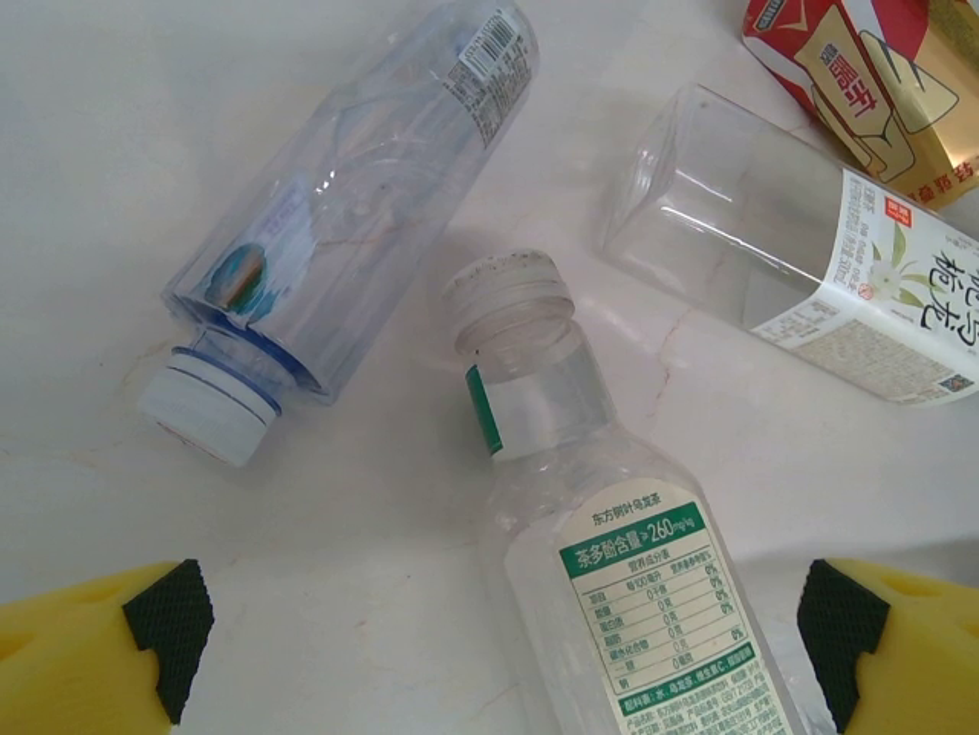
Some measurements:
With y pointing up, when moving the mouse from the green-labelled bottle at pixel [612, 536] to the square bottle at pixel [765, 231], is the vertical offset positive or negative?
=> positive
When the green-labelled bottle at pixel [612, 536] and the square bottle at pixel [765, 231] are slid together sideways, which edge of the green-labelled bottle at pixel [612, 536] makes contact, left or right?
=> right
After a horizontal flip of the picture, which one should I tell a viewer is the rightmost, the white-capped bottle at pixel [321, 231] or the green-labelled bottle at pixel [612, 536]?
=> the white-capped bottle
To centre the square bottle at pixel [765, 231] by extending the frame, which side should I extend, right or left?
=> right
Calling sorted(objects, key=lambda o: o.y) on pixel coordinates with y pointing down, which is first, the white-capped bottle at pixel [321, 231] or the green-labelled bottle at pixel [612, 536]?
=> the white-capped bottle
